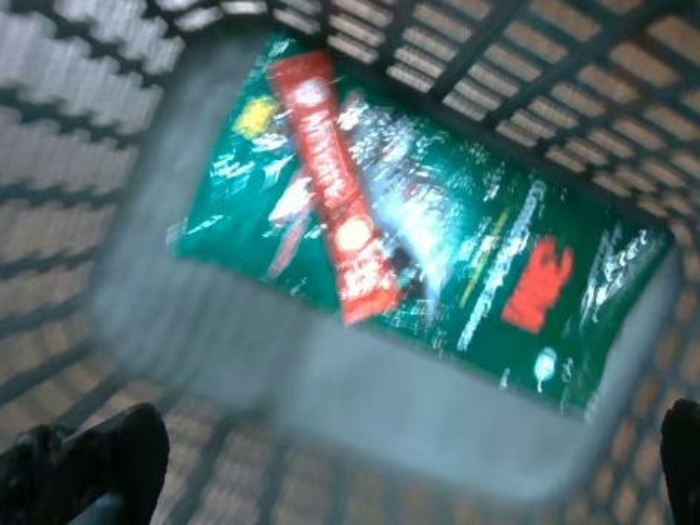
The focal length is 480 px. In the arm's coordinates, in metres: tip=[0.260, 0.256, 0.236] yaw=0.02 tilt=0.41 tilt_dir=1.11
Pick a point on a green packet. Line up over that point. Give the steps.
Green packet: pixel (522, 264)
Spot straight below the gripper: (351, 279)
Error right in the image ≈ 0.112 m
Error up in the image ≈ 0.008 m
Image right, in the arm's axes = (cos(yaw), sin(yaw)) = (cos(0.02), sin(0.02)) = (1.000, 0.020)
Image up, in the arm's axes = (-sin(yaw), cos(yaw)) = (-0.020, 1.000)
Move = error right × image right + error up × image up = 0.112 × (1.000, 0.020) + 0.008 × (-0.020, 1.000) = (0.112, 0.010) m
Target = tip + move = (0.260, 0.256) + (0.112, 0.010) = (0.372, 0.266) m
Distance to move = √(0.112² + 0.010²) = 0.112 m
Lined up already (within 0.02 m)? 0.112 ≥ 0.02, so no
